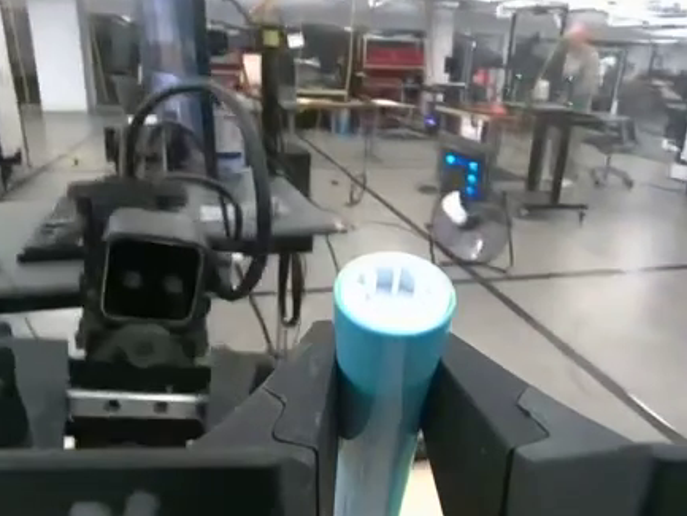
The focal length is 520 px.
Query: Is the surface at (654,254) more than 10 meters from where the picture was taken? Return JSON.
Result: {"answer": false}
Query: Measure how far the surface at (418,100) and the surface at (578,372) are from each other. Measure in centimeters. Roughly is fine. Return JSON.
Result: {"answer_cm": 372}
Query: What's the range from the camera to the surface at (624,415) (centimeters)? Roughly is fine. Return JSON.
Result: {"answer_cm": 217}
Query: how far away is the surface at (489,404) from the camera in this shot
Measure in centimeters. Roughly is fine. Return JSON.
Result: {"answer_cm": 7}
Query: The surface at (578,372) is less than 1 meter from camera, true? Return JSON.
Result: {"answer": false}
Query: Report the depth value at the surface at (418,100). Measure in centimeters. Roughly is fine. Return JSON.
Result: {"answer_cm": 545}
